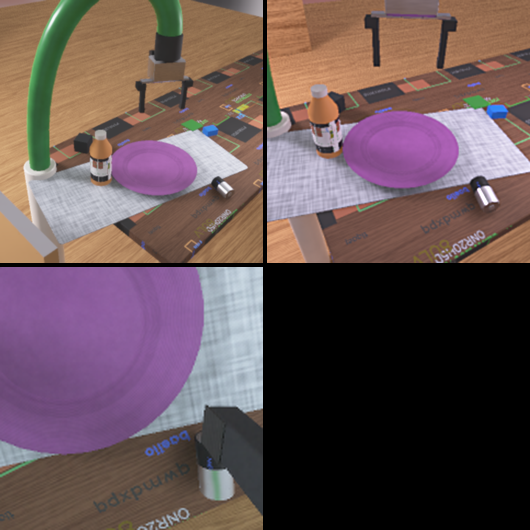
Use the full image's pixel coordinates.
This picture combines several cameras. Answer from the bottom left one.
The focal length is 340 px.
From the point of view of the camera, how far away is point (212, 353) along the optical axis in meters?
0.346

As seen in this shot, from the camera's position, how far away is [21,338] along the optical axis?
0.999ft

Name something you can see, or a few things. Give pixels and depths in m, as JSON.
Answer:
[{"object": "plate", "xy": [61, 313], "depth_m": 0.302}, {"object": "battery", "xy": [212, 474], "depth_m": 0.362}]

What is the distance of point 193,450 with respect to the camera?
38.6 centimetres

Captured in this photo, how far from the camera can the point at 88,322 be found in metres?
0.310

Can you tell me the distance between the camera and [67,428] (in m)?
0.339

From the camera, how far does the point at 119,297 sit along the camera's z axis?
306mm
